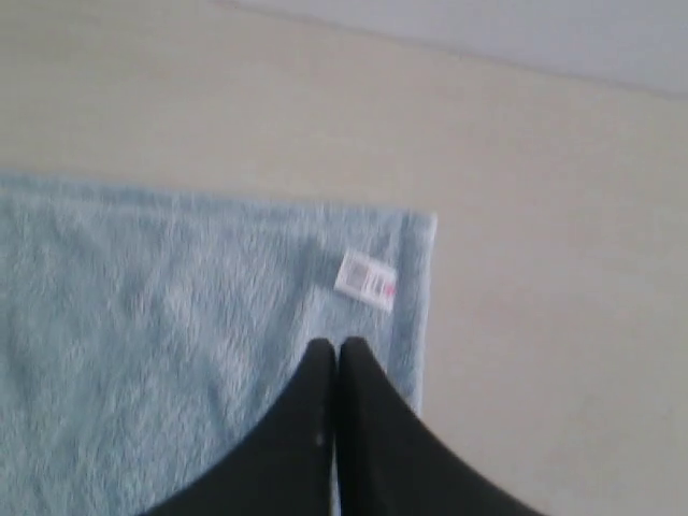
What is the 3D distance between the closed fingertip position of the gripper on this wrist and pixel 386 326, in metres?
0.25

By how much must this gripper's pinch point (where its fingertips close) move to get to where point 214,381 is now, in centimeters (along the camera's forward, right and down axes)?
(22.8, -8.3, 6.3)

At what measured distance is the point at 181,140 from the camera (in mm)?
425

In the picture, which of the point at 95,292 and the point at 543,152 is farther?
the point at 543,152

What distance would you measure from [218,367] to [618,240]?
0.31 meters

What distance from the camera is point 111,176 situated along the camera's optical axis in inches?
16.09

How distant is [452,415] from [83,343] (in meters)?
0.25

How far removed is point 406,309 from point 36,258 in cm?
26.5

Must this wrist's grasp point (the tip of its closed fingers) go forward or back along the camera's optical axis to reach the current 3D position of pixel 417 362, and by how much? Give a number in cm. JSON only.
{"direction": "forward", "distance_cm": 23.5}

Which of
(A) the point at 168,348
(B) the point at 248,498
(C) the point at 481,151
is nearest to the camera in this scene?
(B) the point at 248,498

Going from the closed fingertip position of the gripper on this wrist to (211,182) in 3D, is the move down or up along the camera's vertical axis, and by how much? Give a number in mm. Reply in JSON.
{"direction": "up", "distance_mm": 74}

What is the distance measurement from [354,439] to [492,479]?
28.8 cm

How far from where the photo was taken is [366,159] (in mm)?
424

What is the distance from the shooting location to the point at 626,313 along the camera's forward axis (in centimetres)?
38.0

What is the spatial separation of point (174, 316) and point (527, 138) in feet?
1.01

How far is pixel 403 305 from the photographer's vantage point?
0.37m

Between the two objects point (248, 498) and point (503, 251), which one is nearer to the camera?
point (248, 498)

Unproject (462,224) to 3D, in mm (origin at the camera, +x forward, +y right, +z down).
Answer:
(401, 91, -9)

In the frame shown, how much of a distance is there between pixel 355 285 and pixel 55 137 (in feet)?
0.87

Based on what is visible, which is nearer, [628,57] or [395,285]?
[395,285]

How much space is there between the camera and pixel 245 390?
346 millimetres

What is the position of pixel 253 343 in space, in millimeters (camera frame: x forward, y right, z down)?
(359, -61, 73)

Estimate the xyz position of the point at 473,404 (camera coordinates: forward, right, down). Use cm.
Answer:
(34.7, 8.5, 11.0)

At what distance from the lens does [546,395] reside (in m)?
0.35

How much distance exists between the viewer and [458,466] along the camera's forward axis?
71 mm

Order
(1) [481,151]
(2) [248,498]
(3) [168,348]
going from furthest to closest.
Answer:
1. (1) [481,151]
2. (3) [168,348]
3. (2) [248,498]

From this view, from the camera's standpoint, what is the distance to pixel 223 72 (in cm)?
45.6
